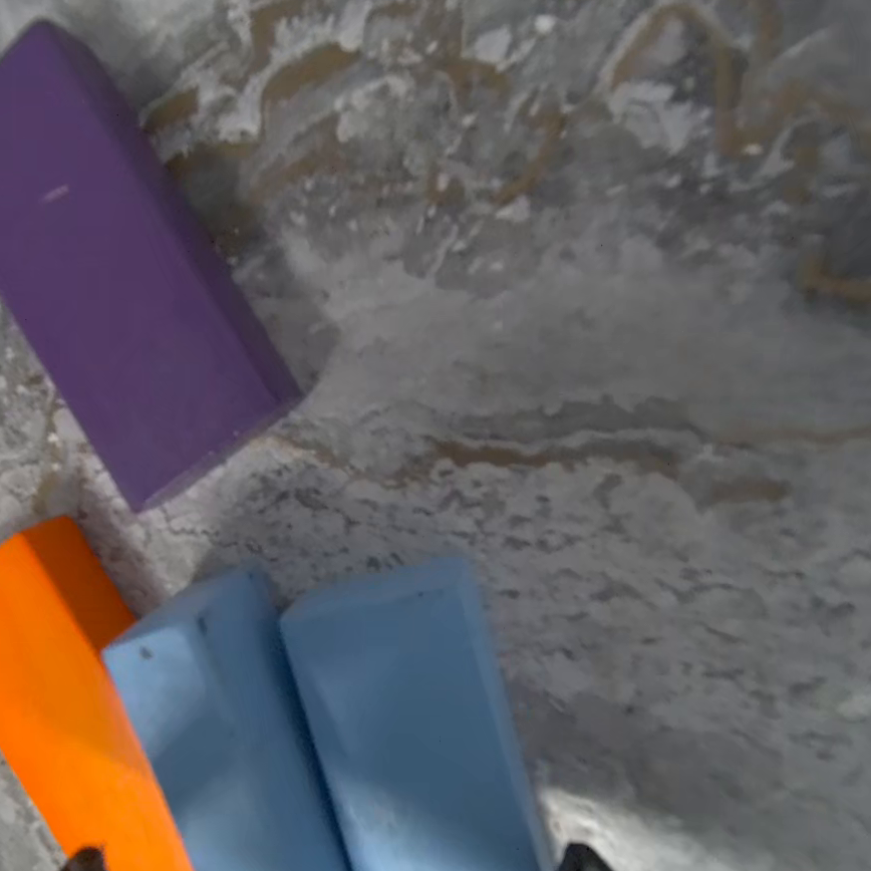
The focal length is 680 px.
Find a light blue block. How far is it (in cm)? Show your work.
Pixel: (389, 644)
Edge pixels: (337, 816), (522, 764)
Size in the image = sqrt((522 - 337)^2 + (816 - 764)^2) = 192 px
Actual size ≈ 2.8 cm
Depth = focal length * actual size / size in the image = 680 * 2.8 / 192 = 9.9 cm
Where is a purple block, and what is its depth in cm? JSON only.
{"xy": [55, 188], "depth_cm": 9.5}
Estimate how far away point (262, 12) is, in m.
0.099
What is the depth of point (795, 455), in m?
0.093
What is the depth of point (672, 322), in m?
0.094
